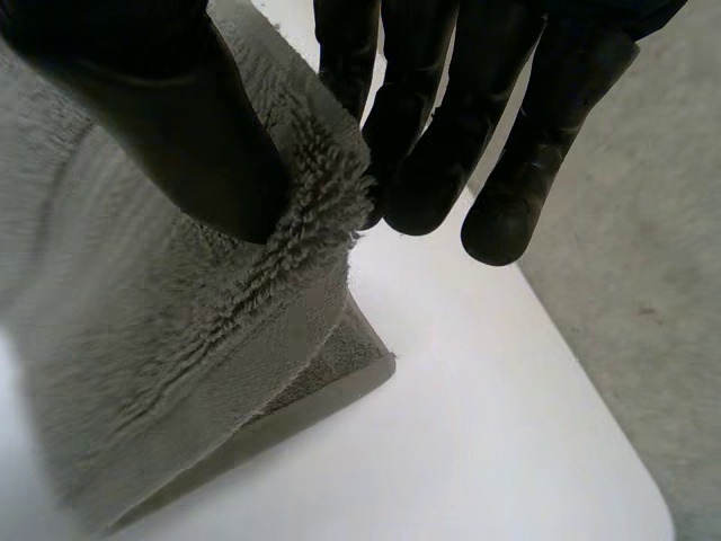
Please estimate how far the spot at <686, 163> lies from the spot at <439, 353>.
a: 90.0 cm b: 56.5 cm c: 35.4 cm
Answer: c
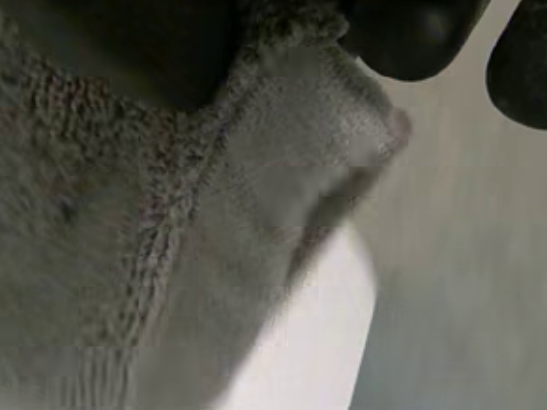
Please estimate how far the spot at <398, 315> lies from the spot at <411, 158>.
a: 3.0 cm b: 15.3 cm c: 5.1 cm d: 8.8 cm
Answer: b
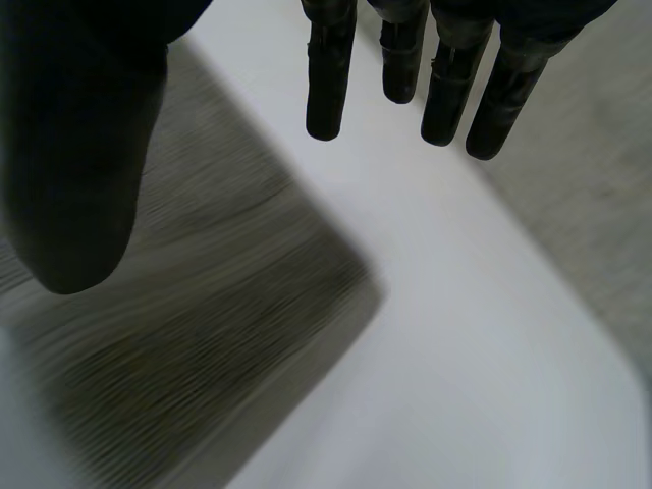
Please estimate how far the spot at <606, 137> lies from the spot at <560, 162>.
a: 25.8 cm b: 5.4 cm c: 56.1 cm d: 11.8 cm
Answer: b
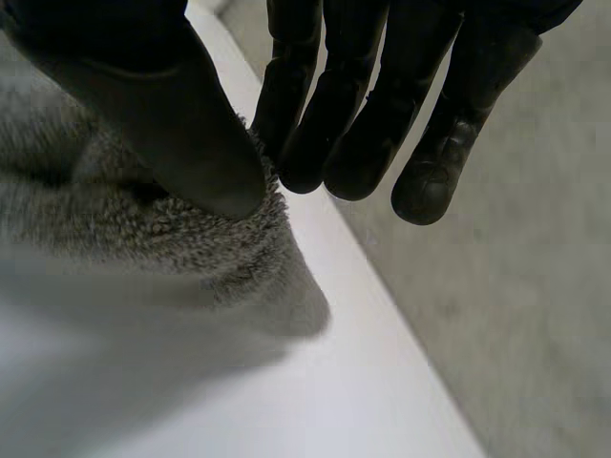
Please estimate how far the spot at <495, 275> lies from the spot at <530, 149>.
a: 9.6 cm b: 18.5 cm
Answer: b
